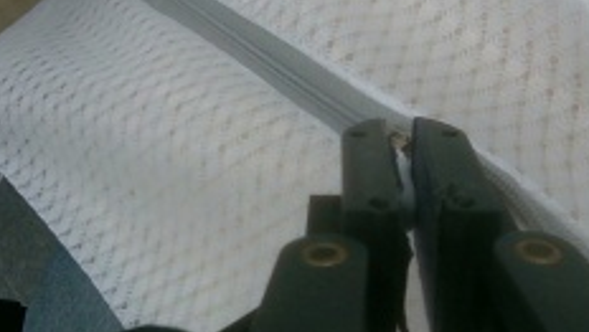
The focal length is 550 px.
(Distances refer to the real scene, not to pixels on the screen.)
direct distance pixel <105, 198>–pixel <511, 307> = 158 millimetres
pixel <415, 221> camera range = 89 millimetres
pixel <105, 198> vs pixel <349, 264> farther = Pixel <105, 198>
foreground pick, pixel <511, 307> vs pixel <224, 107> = Pixel <511, 307>
